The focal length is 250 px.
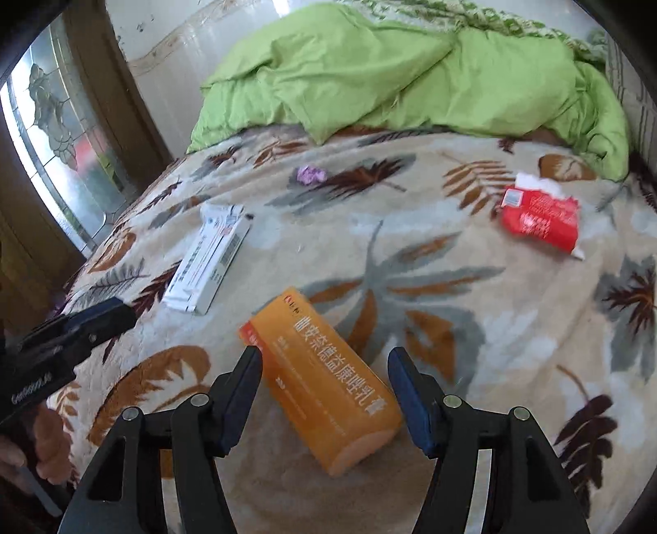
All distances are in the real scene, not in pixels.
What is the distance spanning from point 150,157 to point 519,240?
3.971 feet

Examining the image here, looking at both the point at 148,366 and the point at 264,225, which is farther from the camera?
the point at 264,225

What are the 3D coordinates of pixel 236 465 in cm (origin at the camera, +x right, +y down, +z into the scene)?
(-4.9, 10.3, 10.9)

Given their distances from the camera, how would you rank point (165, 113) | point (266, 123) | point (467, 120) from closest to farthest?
point (467, 120) < point (266, 123) < point (165, 113)

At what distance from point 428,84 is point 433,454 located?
0.500m

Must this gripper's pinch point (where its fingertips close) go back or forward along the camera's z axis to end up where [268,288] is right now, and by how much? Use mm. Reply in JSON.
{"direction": "forward", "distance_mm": 65}

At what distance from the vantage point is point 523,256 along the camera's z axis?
151mm

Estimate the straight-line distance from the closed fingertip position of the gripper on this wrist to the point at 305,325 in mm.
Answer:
19

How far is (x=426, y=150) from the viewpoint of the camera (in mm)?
291

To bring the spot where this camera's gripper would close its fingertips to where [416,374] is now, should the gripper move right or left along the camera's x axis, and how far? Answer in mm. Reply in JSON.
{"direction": "right", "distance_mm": 36}

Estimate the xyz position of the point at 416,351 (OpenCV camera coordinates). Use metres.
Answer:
(0.054, 0.039, 0.136)

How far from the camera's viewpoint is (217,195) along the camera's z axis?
13.04 inches

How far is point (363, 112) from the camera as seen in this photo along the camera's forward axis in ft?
1.156

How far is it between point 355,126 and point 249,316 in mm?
377

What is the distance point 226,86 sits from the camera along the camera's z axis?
422 millimetres

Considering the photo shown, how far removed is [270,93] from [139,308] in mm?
433

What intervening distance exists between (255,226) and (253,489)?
0.764 ft

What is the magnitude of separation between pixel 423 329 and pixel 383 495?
0.322ft

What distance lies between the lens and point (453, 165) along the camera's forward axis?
0.254 m

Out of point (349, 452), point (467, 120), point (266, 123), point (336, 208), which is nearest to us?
point (349, 452)

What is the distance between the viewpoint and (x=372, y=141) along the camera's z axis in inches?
13.49

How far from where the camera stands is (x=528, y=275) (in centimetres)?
14.0

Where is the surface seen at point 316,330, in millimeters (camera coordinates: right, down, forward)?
(-4, 25, 131)

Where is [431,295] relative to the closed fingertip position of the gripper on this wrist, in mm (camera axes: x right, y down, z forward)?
(70, -29, 27)

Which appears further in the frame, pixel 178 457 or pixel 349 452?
pixel 349 452

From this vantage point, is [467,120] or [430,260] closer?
[430,260]

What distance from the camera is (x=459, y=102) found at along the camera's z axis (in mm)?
301
